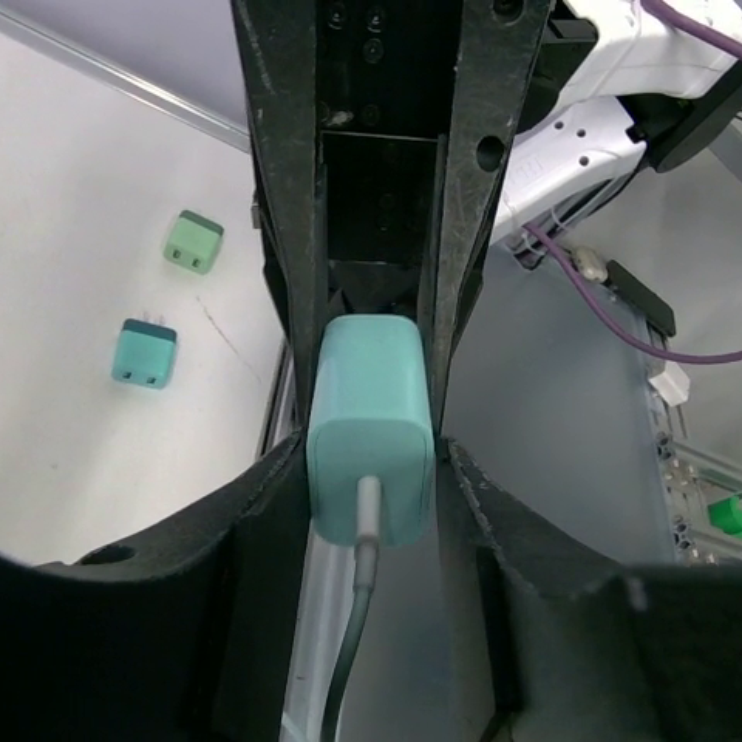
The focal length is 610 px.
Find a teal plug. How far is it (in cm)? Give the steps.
Location: (368, 421)
Endpoints: (308, 430), (432, 430)
Apparent size = 432 - 308 = 124 px
True size ≈ 2.6 cm
Depth = focal length · true size / apparent size = 610 · 2.6 / 124 = 12.8 cm
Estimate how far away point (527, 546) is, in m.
0.082
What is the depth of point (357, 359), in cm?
14.1
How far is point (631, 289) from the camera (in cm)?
94.3
